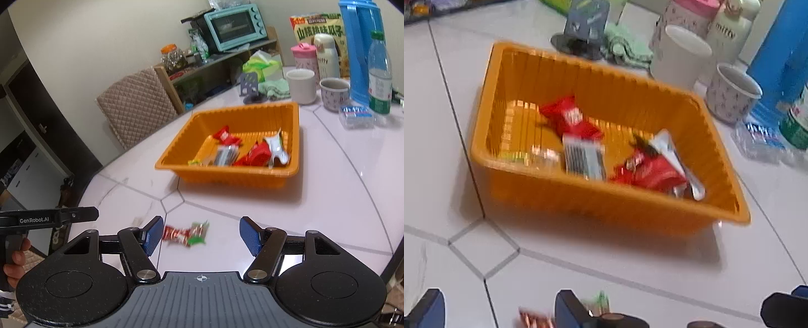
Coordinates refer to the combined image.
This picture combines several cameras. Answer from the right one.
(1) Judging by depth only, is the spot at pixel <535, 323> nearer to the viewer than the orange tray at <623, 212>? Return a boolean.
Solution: True
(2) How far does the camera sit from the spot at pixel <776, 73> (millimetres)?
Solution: 679
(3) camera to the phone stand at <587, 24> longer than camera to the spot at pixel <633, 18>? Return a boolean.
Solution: False
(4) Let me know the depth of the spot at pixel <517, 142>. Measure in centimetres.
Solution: 44.0
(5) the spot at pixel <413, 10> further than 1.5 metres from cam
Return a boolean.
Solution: False
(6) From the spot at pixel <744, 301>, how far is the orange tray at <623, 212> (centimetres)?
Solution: 16.6
